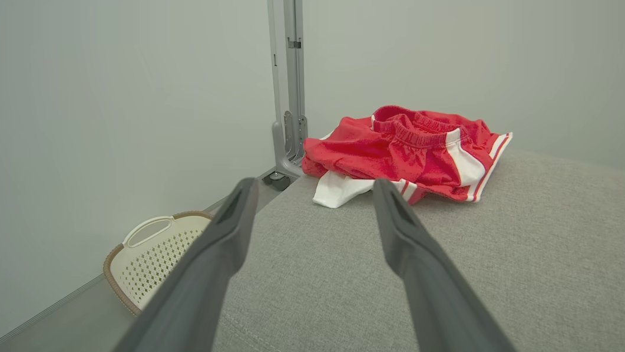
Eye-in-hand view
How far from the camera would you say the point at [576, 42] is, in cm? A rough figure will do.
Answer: 51 centimetres
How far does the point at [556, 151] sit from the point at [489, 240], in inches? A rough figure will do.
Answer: 19 inches
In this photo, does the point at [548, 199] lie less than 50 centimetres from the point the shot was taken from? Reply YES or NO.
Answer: YES
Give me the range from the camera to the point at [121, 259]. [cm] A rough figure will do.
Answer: 59 centimetres
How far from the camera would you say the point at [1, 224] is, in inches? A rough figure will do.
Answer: 17 inches
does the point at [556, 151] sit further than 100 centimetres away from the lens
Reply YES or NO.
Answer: NO
